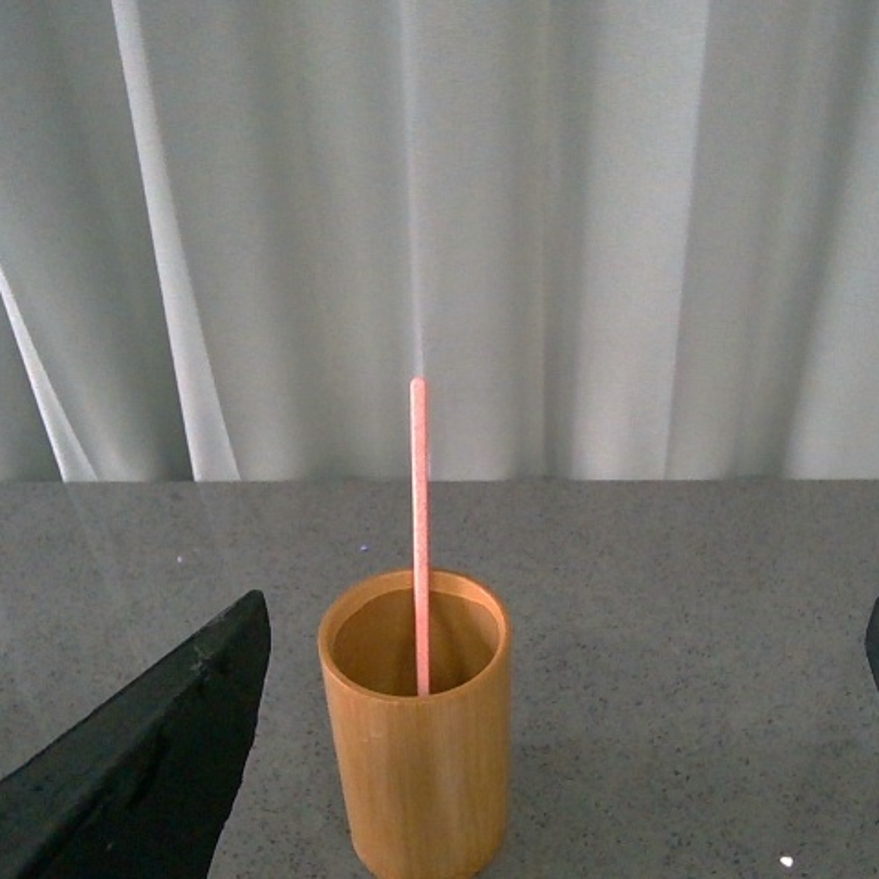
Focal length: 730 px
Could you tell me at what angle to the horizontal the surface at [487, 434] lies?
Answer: 88°
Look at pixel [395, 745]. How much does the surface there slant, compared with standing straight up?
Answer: 1°
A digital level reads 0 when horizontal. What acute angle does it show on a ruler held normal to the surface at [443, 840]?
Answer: 0°
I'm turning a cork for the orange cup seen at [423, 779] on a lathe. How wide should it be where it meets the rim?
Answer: 7.4 centimeters
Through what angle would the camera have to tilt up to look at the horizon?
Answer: 29°
